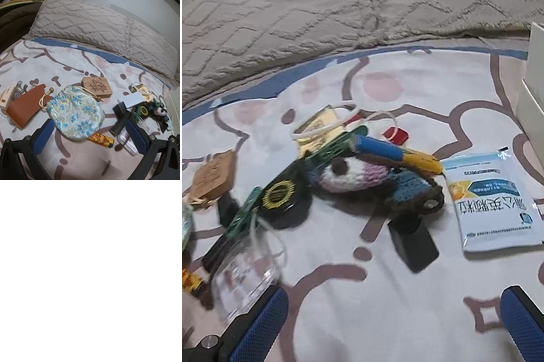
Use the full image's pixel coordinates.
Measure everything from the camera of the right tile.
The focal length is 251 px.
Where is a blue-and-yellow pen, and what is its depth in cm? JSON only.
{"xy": [397, 153], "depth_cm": 18.1}
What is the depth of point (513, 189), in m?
0.18
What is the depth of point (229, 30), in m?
0.36
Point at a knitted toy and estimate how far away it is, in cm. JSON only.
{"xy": [369, 179], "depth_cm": 16.1}
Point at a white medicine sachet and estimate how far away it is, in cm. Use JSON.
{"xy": [495, 208], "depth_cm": 17.2}
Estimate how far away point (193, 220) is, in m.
0.23
